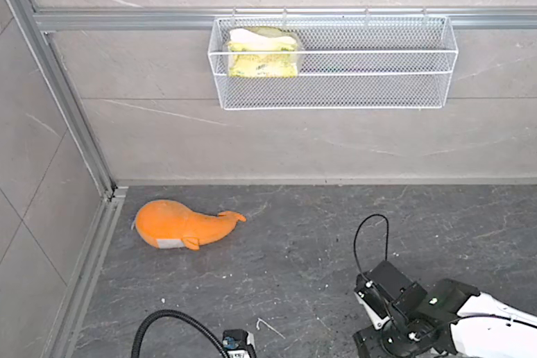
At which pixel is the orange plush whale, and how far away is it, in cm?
(169, 225), 105.6 cm
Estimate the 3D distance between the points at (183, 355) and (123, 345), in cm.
11.9
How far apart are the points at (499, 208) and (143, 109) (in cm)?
83.1
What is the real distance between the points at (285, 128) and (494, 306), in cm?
70.9
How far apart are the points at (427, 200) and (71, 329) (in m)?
0.817
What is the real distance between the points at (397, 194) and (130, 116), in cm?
63.3
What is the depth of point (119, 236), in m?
1.132
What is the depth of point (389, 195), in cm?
120.7
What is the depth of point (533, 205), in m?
1.189
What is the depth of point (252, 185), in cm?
123.6
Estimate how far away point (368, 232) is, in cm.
113.4
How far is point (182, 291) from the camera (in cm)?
104.0
